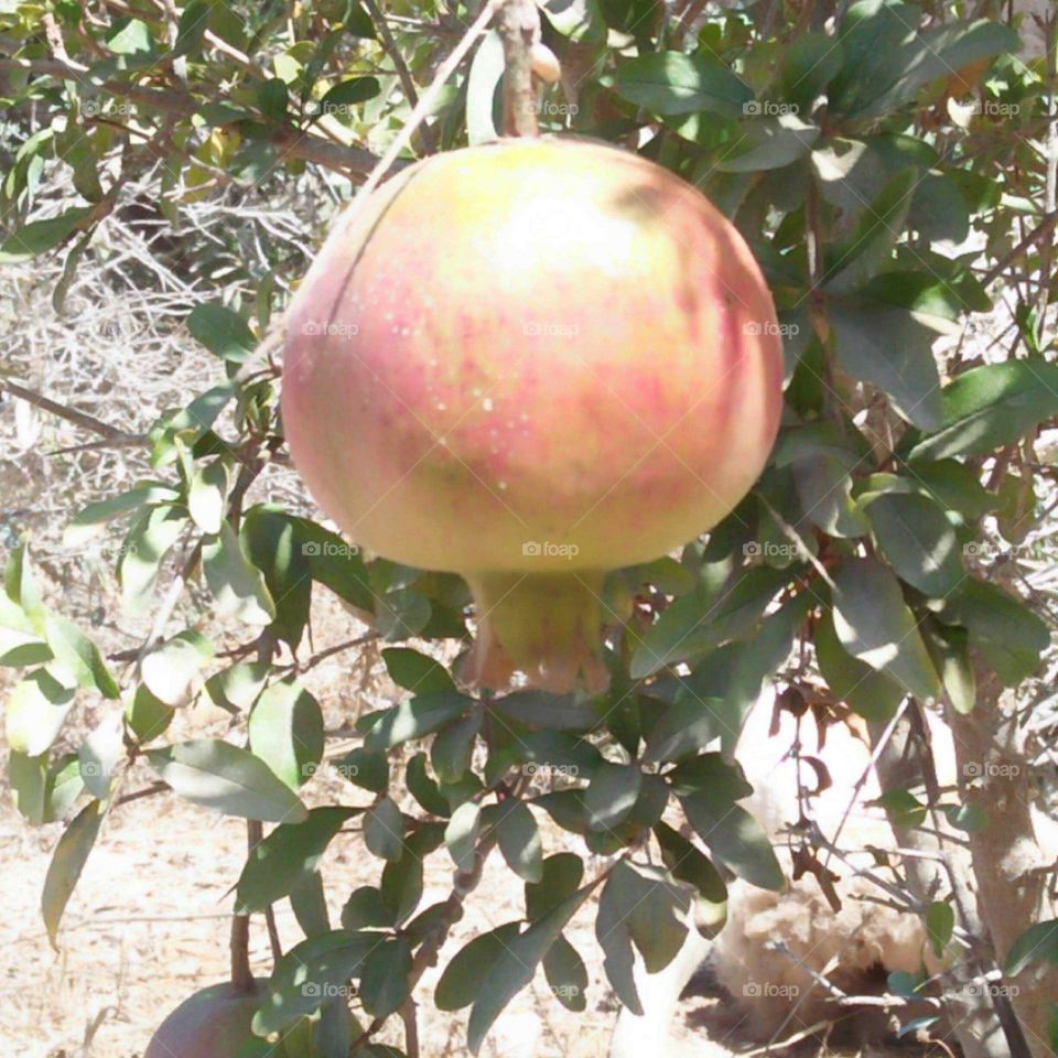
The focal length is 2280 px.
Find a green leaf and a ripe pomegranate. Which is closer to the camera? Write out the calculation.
Green leaf: at (925, 62), depth ≈ 54.7 cm
Ripe pomegranate: at (533, 385), depth ≈ 38.2 cm
Comparison: 38.2 < 54.7
Answer: ripe pomegranate
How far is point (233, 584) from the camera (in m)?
0.586
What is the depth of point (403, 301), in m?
0.392
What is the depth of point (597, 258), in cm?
39.3
